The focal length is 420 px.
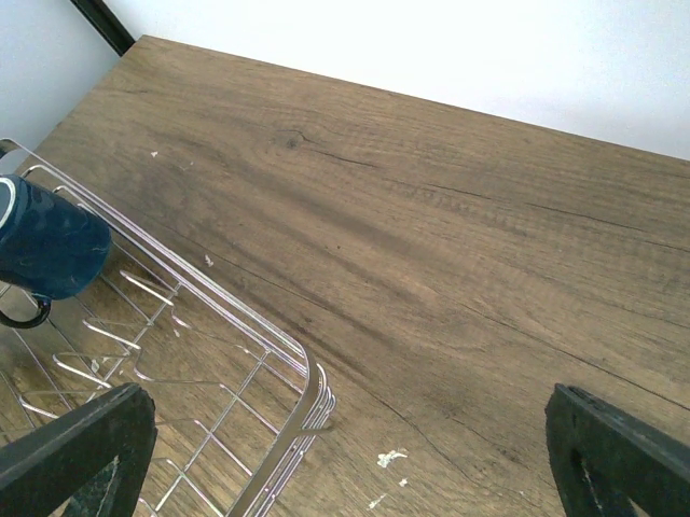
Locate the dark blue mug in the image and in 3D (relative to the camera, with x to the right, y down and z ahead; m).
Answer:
[49, 242], at (-0.244, -0.013, 0.345)

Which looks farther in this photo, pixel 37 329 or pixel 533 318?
pixel 37 329

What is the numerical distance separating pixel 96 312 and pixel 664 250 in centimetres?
47.7

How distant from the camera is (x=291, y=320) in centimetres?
33.9

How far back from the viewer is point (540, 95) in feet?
1.073

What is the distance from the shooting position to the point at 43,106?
2.041ft

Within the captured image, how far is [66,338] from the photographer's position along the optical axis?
1.320 feet

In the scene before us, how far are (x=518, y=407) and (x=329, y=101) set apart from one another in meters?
0.337

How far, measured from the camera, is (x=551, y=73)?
306mm

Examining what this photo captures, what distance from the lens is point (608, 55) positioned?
272mm

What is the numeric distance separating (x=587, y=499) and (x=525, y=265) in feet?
0.794

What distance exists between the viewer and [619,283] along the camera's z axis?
0.910 ft

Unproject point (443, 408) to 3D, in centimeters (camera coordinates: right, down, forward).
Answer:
(6.6, 9.9, 27.6)

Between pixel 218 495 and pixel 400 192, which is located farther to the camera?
pixel 400 192

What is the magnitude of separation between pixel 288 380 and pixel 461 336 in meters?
0.132

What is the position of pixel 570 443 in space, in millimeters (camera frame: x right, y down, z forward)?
(46, 37, 84)

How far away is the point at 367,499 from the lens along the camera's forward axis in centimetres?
26.6

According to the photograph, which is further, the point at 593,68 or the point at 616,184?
the point at 616,184

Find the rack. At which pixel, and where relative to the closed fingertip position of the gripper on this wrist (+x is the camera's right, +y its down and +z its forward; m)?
[270, 344], offset (-0.059, 0.033, 0.237)
